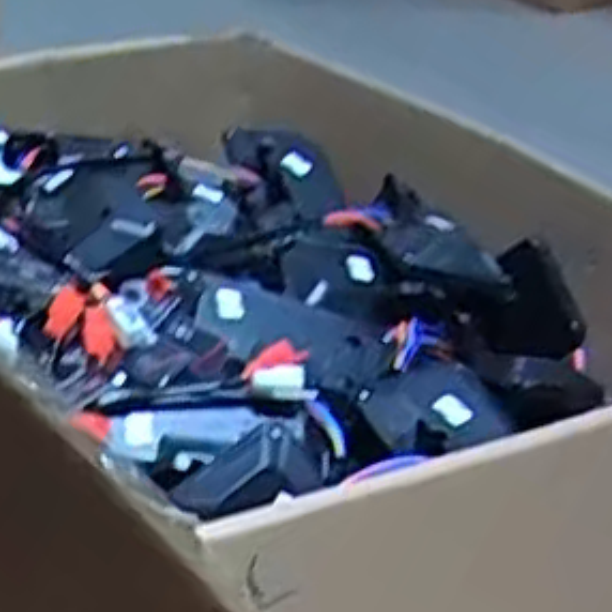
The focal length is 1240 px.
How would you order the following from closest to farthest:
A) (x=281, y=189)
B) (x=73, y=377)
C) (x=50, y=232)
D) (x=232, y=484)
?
(x=232, y=484) → (x=73, y=377) → (x=50, y=232) → (x=281, y=189)

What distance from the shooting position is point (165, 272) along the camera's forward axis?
88.2 centimetres

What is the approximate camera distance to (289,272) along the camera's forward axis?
0.958 metres

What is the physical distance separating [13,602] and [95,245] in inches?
15.83

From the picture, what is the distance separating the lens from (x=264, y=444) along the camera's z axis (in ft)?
2.323

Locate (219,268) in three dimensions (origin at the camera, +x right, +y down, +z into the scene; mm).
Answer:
(-64, -28, 911)

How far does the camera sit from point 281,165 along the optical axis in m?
1.044

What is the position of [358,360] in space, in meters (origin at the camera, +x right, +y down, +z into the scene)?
(0.035, 0.037, 0.855)

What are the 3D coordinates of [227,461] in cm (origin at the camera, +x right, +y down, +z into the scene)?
(-4.4, 8.7, 69.8)

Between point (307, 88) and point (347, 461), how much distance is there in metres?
0.530

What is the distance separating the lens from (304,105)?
126.1cm

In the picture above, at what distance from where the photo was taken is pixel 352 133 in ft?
4.040

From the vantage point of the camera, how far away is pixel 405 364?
2.869 feet

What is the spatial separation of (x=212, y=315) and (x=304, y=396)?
0.104 metres

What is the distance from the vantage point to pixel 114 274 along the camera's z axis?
84.6 centimetres

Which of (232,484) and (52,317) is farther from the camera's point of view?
(52,317)

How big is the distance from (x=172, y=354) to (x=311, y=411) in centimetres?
10.2

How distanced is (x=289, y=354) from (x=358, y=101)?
0.459 meters

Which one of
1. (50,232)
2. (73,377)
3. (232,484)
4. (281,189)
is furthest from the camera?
(281,189)

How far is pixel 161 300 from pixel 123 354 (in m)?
0.074

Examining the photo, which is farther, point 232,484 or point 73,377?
point 73,377

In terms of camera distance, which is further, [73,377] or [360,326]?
[360,326]

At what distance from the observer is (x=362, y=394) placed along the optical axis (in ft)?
2.719
